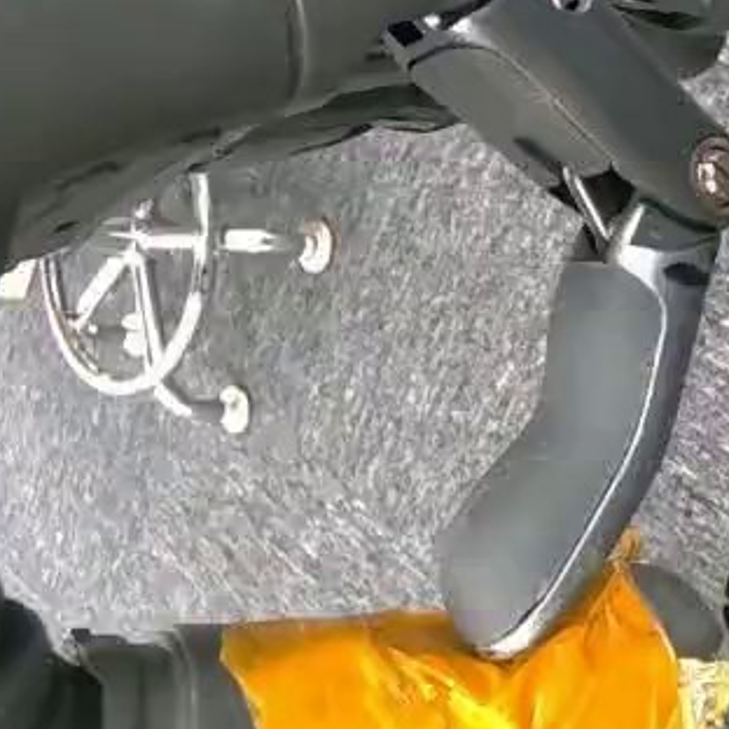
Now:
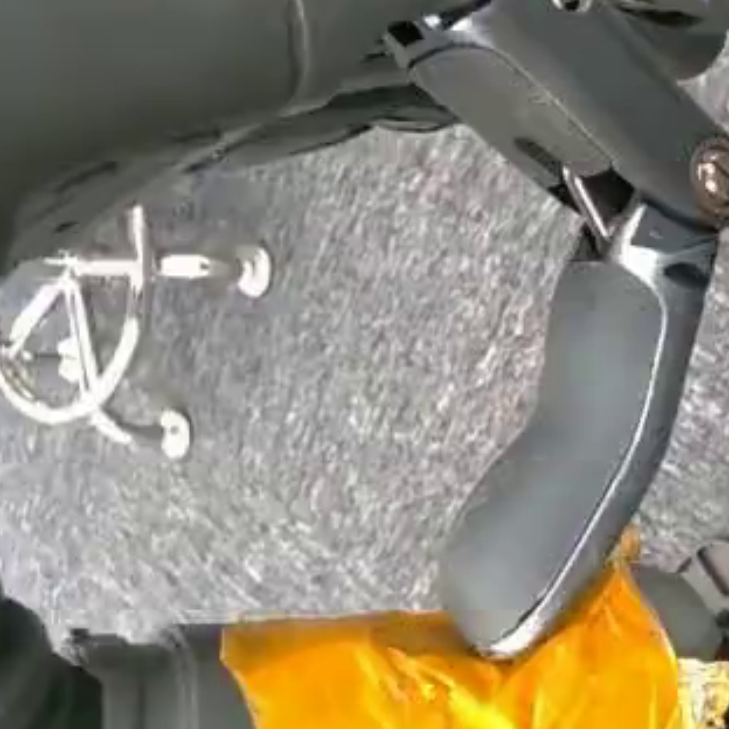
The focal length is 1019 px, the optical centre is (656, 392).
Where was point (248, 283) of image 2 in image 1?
[309, 259]
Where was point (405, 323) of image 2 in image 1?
[465, 300]
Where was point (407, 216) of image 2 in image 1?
[469, 192]
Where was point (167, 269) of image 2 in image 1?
[230, 244]
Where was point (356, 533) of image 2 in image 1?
[411, 512]
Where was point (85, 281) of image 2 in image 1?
[150, 255]
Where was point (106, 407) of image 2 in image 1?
[168, 381]
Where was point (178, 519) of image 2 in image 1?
[236, 494]
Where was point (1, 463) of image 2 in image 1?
[66, 436]
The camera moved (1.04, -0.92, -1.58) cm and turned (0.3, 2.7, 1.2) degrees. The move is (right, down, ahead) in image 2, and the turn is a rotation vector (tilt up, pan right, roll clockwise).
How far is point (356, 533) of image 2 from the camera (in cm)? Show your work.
Same point in image 1: (411, 512)
Lens distortion: small
Corrected for the turn = (411, 512) rotated by (-0.3, -2.7, -1.2) degrees = (362, 525)
Shift in y = 525 − 533 = -8 px, too small to triangulate
Depth ≈ 84.9 cm
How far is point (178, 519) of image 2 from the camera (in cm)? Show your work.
Same point in image 1: (236, 494)
Lens distortion: small
Corrected for the turn = (236, 494) rotated by (-0.3, -2.7, -1.2) degrees = (181, 511)
Shift in y = 511 − 519 = -8 px, too small to triangulate
Depth ≈ 96.9 cm
